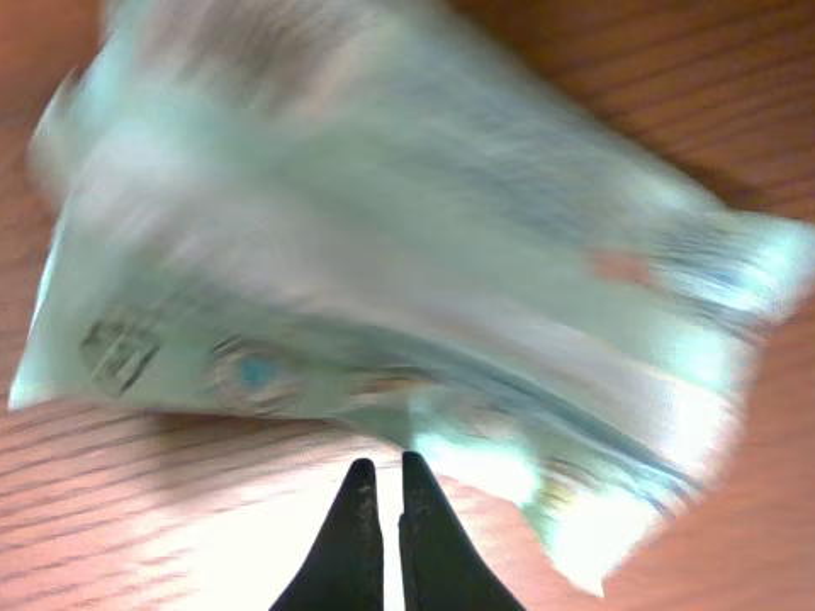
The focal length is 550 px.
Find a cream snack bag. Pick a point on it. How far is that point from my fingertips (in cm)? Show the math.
Where the fingertips would meet: pixel (370, 505), depth: about 9.5 cm
Cream snack bag: pixel (374, 248), depth: about 10.1 cm
Ahead = object depth - fingertip depth = 10.1 - 9.5 = 0.6 cm
Right of the fingertips: about 0.1 cm
Down from the fingertips: about -4.5 cm
Distance = sqrt(ahead^2 + right^2 + down^2) = sqrt(0.6^2 + 0.1^2 + (-4.5)^2) = 4.5 cm
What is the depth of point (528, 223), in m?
0.104
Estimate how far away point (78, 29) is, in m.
0.094
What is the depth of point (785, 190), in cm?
11.8
